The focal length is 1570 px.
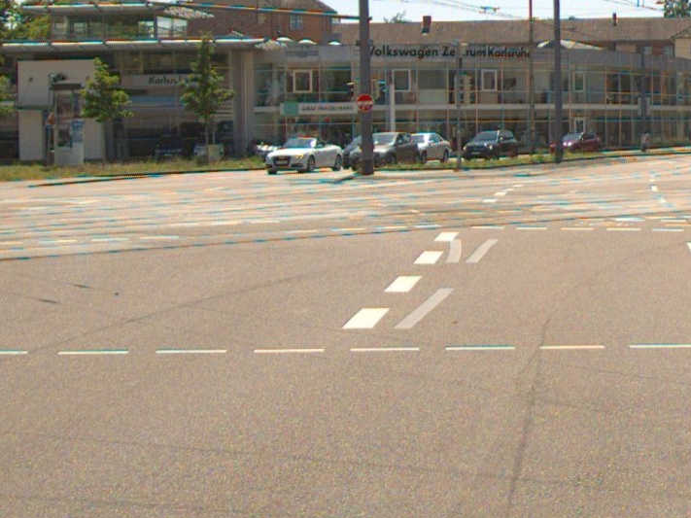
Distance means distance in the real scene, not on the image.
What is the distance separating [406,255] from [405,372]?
922 cm

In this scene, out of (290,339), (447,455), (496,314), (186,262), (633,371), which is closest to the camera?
(447,455)

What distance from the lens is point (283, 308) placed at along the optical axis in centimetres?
1462

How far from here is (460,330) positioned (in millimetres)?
12717

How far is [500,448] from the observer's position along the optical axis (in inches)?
312

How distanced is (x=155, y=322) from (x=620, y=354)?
14.3ft

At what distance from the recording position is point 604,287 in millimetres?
15960

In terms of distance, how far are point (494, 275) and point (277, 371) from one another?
6.95 m

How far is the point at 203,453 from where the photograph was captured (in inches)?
313

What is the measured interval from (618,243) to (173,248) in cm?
590

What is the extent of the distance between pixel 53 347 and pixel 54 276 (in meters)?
5.58

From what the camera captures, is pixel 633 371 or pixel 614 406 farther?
pixel 633 371

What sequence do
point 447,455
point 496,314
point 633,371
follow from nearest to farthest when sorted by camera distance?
1. point 447,455
2. point 633,371
3. point 496,314

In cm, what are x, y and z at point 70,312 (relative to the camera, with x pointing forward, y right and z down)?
(1438, -239, 44)

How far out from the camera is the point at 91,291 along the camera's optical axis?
53.0 ft

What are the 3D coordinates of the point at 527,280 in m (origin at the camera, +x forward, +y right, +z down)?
(16.81, 1.94, 0.23)

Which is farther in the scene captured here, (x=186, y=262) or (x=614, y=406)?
(x=186, y=262)

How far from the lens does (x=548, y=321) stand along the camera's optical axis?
43.5ft

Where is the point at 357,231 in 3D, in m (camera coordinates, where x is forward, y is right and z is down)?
(23.57, 0.17, -0.39)

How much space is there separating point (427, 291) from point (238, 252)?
4.93 meters

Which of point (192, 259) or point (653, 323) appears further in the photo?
point (192, 259)

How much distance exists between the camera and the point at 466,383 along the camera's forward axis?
1000 centimetres

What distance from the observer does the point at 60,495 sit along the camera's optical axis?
706cm
